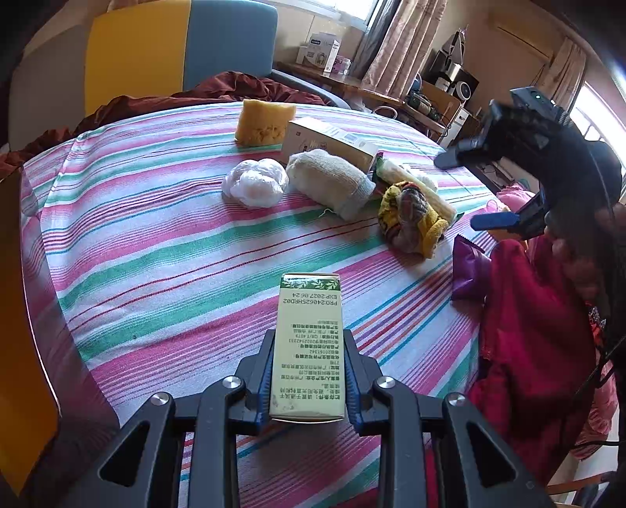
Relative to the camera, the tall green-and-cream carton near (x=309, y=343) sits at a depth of 9.7 cm.
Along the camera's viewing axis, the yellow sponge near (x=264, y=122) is 24.0 cm out.
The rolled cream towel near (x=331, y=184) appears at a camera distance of 19.4 cm.
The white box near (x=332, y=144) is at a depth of 22.1 cm.
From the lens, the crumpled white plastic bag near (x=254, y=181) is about 16.3 cm away.
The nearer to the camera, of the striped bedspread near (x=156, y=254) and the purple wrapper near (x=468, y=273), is the striped bedspread.
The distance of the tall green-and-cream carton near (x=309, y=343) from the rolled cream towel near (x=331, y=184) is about 14.4 cm.
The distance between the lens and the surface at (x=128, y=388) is 8.9 cm.
